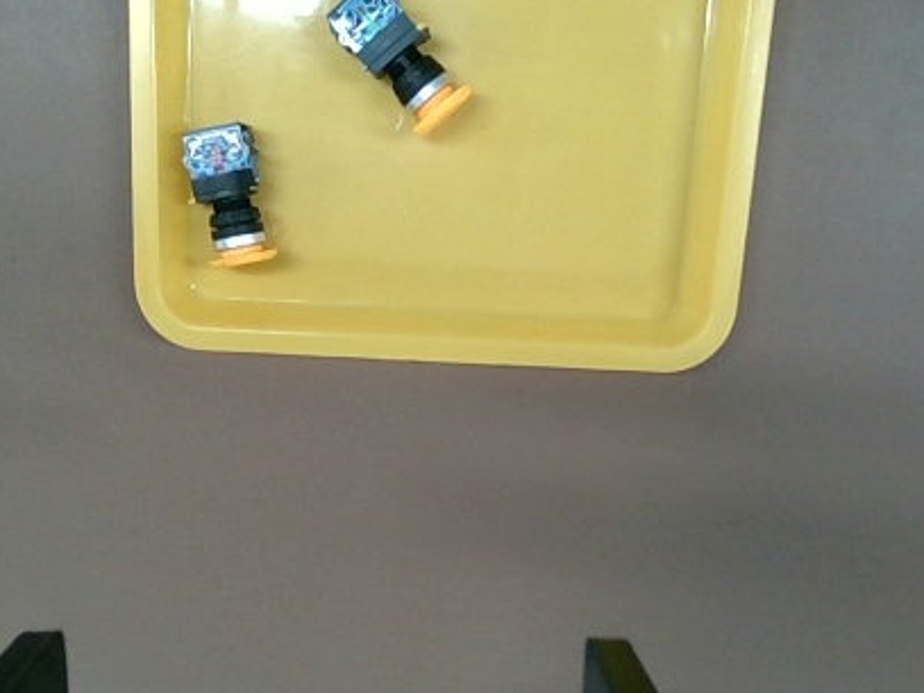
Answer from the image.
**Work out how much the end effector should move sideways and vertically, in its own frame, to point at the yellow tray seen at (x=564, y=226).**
11.3 cm to the right / 8.3 cm up.

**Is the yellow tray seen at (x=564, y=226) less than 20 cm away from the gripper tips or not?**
No.

